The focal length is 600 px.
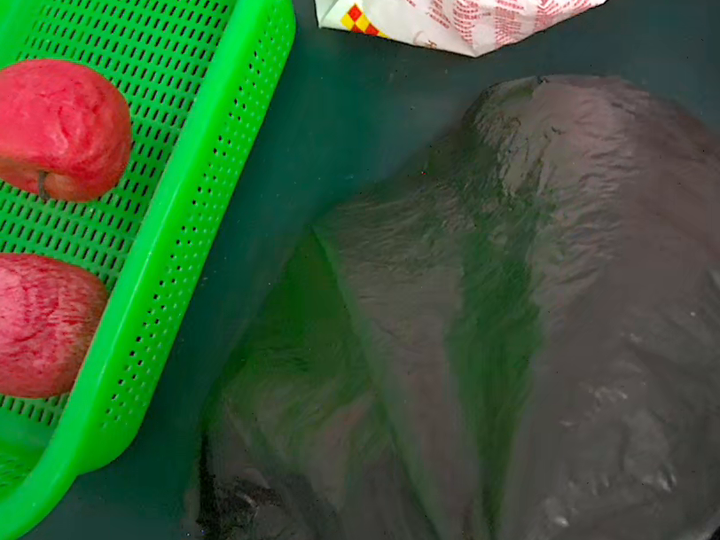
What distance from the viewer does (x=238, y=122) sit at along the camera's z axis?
1.196 feet

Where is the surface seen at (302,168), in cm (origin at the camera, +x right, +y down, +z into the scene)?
(-3.1, -5.8, 39.9)

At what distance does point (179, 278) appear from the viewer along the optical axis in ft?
1.178

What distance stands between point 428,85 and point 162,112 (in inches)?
6.69

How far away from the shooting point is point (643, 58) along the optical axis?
35.9 centimetres

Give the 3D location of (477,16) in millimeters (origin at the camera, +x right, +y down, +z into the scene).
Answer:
(67, -130, 335)

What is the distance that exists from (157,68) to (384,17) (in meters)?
0.159

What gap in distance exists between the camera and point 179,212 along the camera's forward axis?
312 mm

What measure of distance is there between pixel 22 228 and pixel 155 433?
15.3 cm

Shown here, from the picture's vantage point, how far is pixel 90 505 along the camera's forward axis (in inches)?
14.85

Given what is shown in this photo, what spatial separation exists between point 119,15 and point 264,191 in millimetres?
158

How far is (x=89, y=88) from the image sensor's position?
37.8 centimetres

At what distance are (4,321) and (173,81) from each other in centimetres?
17.3

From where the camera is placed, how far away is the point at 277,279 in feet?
1.252

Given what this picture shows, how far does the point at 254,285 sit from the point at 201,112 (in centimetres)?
10.7

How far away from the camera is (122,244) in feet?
1.359

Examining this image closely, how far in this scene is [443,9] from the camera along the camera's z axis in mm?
344

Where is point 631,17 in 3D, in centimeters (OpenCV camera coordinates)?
(17.5, -15.3, 36.8)
